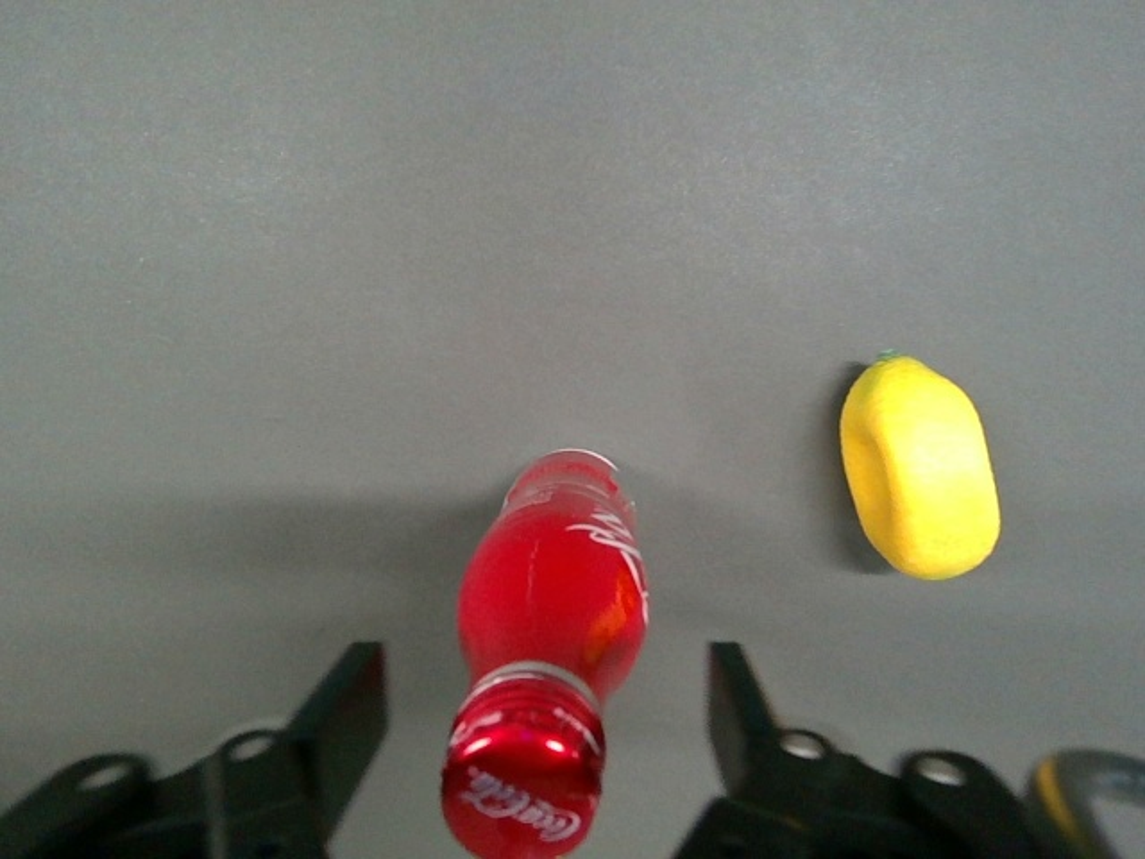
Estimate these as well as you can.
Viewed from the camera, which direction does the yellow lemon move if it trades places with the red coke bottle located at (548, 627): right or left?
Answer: left
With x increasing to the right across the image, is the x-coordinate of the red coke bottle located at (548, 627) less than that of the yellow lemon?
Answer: yes
